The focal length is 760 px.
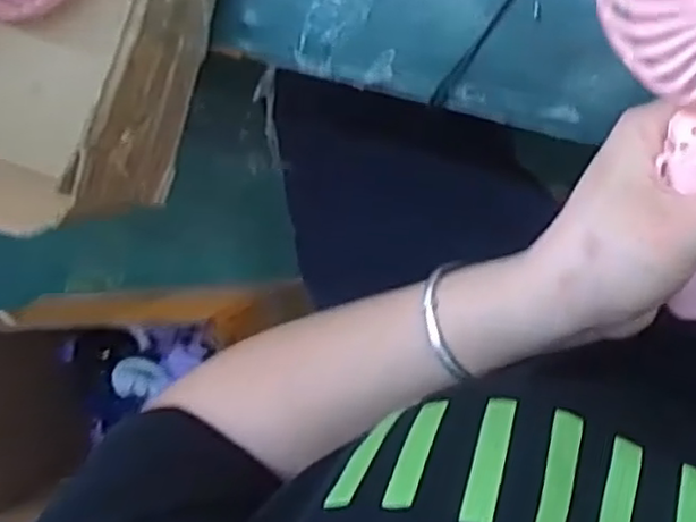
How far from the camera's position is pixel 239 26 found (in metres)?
0.423

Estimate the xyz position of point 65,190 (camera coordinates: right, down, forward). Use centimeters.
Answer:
(-12.7, -3.6, 39.8)

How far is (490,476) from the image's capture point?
0.864 ft

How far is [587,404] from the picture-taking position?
11.23 inches

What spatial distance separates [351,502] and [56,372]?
3.120 ft

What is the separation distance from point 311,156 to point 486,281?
1.089ft

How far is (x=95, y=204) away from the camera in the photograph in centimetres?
41.6

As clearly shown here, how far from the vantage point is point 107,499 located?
34.0cm

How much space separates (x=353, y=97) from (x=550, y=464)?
1.393ft

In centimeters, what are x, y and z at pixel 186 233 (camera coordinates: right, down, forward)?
(-22.7, -4.7, 122.5)

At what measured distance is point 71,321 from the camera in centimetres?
108.2

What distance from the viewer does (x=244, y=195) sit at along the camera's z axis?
3.961 feet

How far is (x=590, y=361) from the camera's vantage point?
319 millimetres

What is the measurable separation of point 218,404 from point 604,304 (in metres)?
0.192

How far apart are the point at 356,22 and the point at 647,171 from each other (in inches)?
7.35

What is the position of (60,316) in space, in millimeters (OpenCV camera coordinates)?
(-343, 62, 1079)

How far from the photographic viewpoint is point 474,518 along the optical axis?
0.253 metres

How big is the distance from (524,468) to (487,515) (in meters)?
0.021
